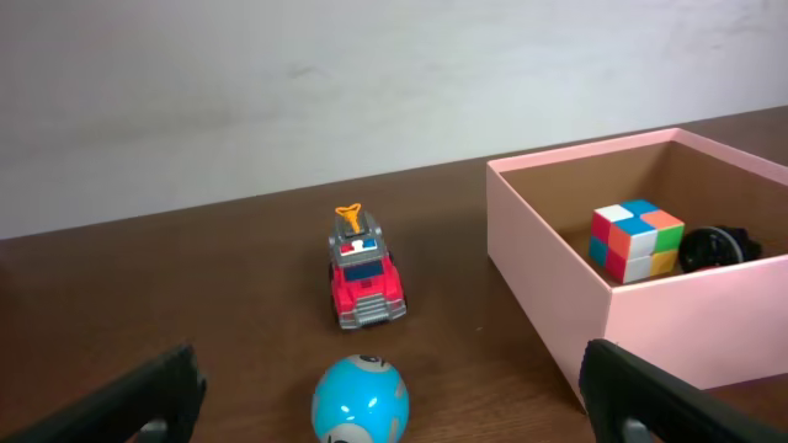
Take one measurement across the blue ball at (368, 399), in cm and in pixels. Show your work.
Actual size ≈ 5.7 cm
Edge pixels: (313, 399), (408, 399)
Size in the image = 408 - 313 = 95 px
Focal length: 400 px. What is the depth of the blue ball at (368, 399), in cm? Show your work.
Depth = focal length × actual size / size in the image = 400 × 5.7 / 95 = 24.0 cm
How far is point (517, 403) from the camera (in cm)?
27.0
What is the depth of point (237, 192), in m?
0.625
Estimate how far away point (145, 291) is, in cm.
44.1
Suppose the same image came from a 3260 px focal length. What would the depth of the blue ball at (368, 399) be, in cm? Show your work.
Depth = focal length × actual size / size in the image = 3260 × 5.7 / 95 = 195.6 cm
